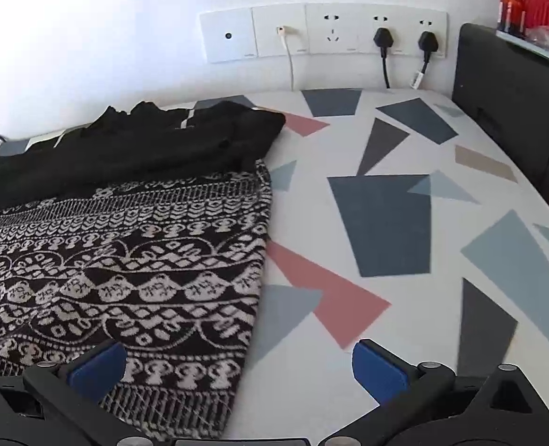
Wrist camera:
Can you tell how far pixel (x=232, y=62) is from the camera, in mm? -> It's about 568 mm away.
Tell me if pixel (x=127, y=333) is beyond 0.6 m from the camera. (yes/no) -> no
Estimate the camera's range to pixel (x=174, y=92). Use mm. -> That's 596 mm.
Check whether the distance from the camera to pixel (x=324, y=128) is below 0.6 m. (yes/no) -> yes
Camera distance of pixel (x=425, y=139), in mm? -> Its depth is about 442 mm.
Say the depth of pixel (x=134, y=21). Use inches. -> 19.9 in or so.
